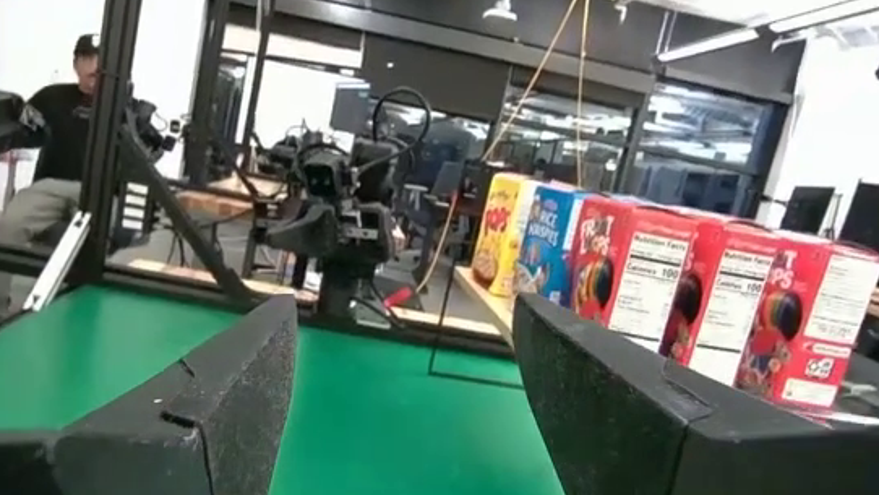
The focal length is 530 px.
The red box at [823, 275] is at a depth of 338 millimeters.
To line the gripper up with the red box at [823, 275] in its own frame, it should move 285 millimeters to the right and 89 millimeters down.
